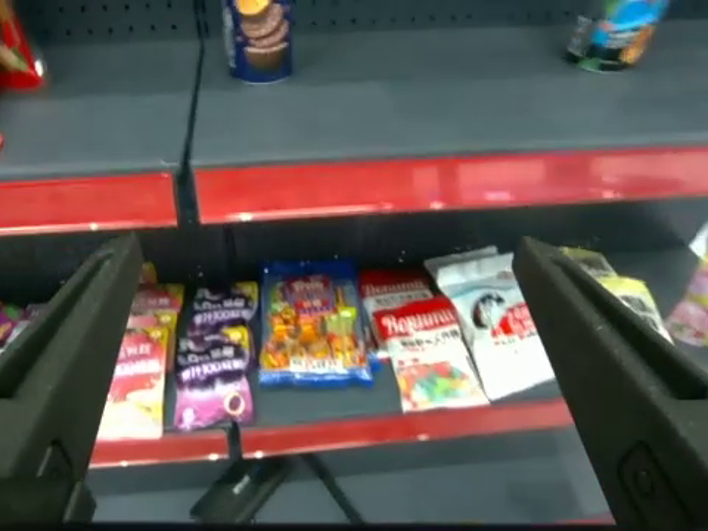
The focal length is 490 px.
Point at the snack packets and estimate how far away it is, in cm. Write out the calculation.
Location: (311, 326)
Endpoints: (261, 323), (365, 323)
Size in pixels = 365 - 261 = 104 px
Actual size: about 15.3 cm
Distance from the camera = focal length * actual size / size in pixels = 490 * 15.3 / 104 = 72.1 cm
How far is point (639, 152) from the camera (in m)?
0.373
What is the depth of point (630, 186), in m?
0.382
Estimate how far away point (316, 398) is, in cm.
66.4
